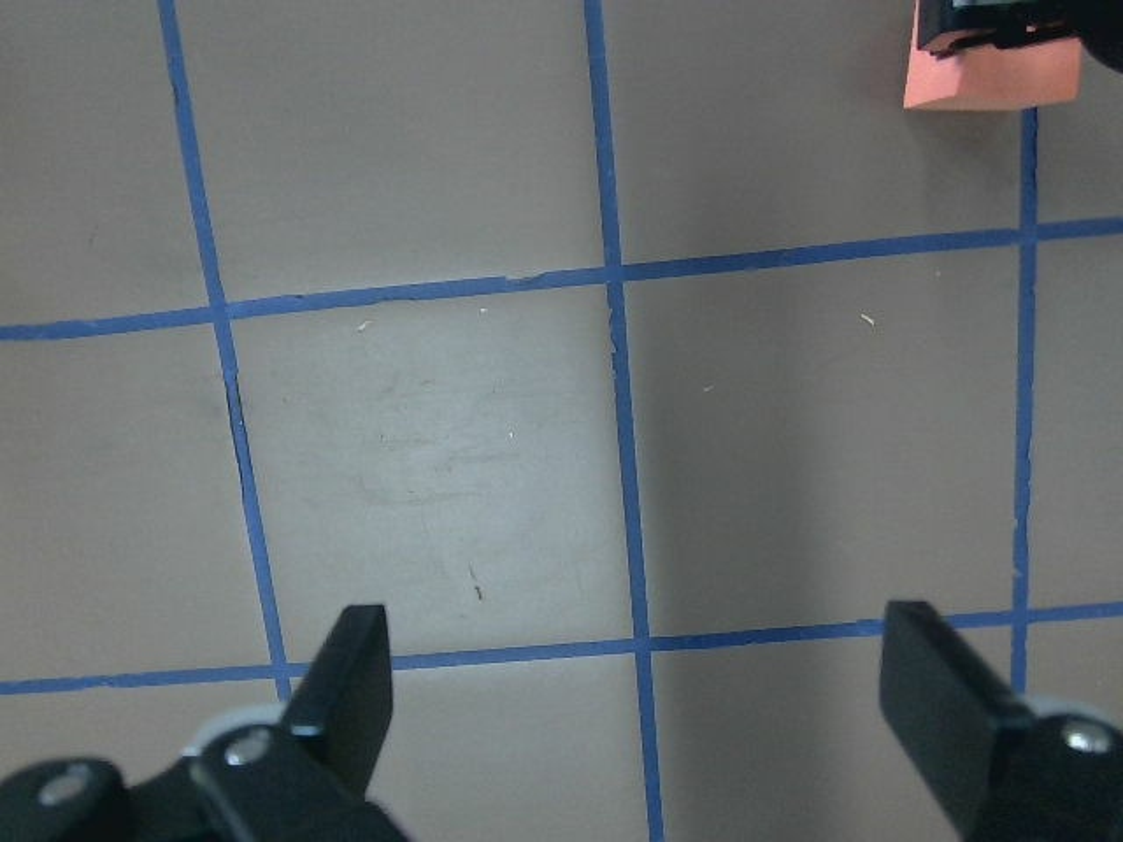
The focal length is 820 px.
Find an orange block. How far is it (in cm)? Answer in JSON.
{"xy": [985, 78], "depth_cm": 40.0}
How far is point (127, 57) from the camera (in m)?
0.464
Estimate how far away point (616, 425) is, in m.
0.502
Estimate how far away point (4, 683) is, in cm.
54.9
